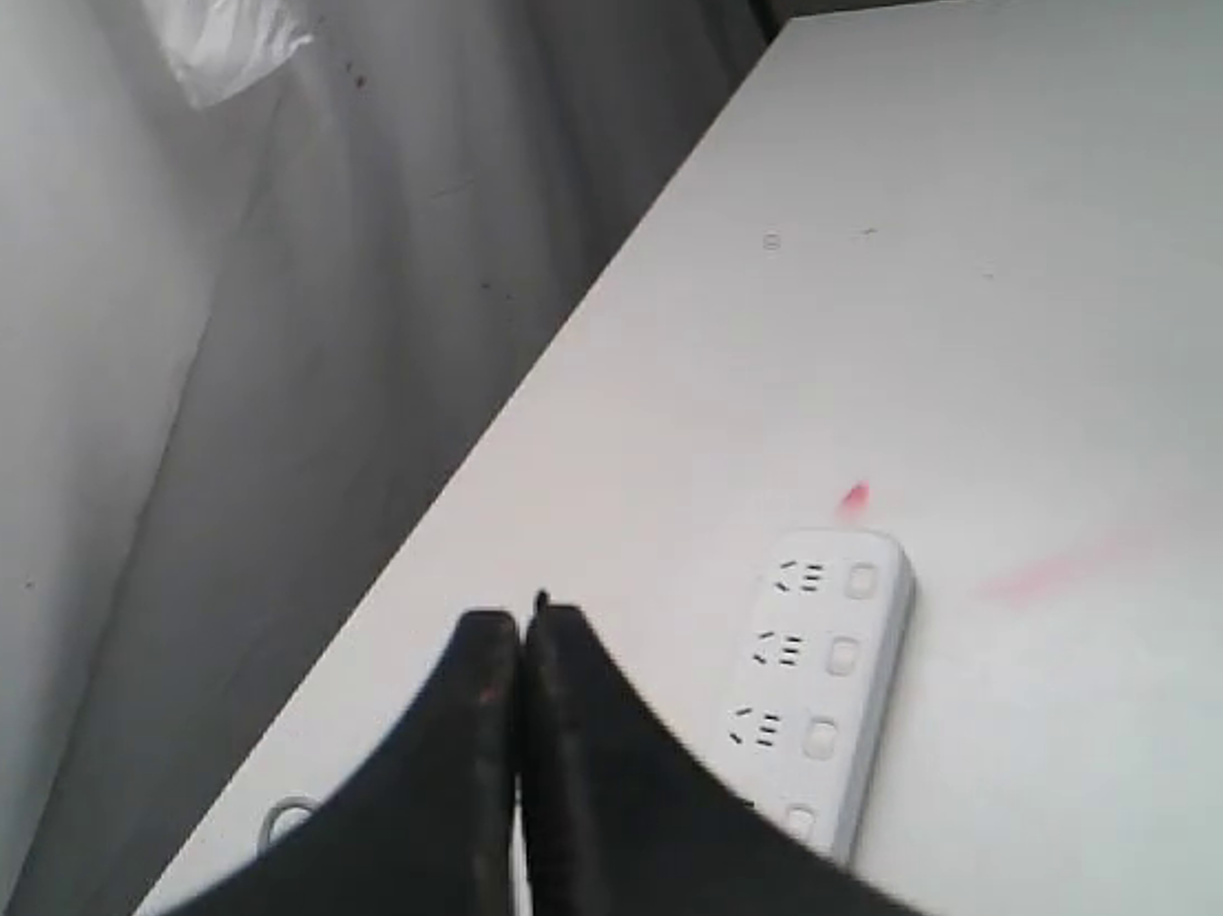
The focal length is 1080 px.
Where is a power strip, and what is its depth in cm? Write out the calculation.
Position in the image: (821, 689)
Edge pixels: (736, 667), (888, 705)
Size in the image = √((888 − 736)² + (705 − 667)²) = 157 px
Actual size ≈ 7.3 cm
Distance = focal length × actual size / size in the image = 1080 × 7.3 / 157 = 50.2 cm
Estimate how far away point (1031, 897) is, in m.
0.447
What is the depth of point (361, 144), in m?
1.110
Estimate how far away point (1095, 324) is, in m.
0.619
